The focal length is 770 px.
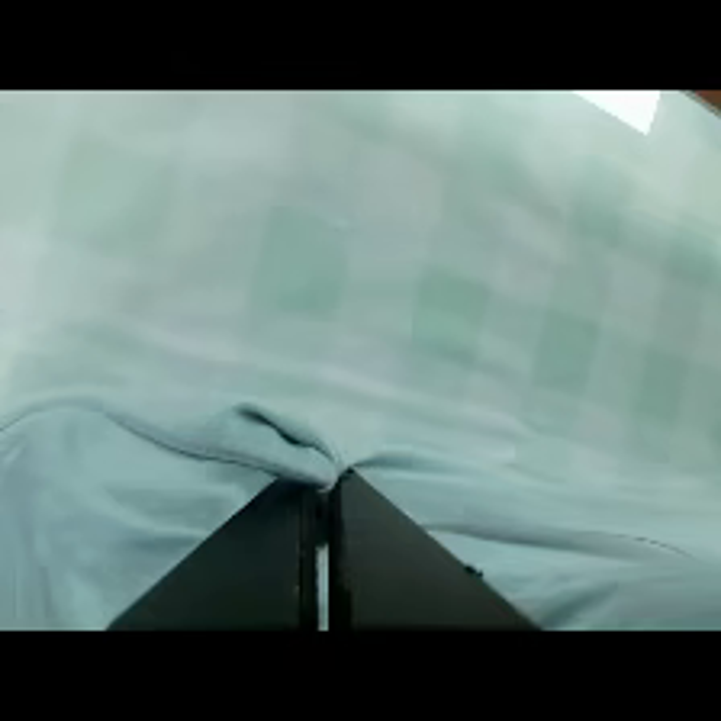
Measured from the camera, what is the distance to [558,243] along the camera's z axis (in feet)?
1.224

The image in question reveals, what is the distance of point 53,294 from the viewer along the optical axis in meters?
0.264

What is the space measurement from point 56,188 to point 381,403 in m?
0.155

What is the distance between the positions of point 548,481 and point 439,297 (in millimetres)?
115

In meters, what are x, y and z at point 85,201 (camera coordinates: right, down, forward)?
(-0.086, -0.059, 0.267)

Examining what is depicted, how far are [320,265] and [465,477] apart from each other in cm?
12.3

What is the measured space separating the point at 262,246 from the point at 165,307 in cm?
4.5

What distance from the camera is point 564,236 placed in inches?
14.75

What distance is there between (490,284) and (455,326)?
1.08 inches

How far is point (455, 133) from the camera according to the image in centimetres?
33.9

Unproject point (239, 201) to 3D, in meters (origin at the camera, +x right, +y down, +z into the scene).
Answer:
(-0.037, -0.065, 0.294)

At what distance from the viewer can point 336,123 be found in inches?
12.24

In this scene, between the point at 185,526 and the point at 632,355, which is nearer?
the point at 185,526

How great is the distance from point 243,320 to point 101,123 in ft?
0.283

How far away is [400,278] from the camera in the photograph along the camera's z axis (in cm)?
33.2

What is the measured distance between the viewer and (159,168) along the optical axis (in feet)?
0.913

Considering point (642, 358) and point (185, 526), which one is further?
point (642, 358)

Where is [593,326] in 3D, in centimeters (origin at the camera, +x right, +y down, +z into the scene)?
(13.0, -2.3, 39.0)

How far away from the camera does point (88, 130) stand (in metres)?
0.265

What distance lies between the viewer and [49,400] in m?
0.269

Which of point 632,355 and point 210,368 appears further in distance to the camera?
point 632,355
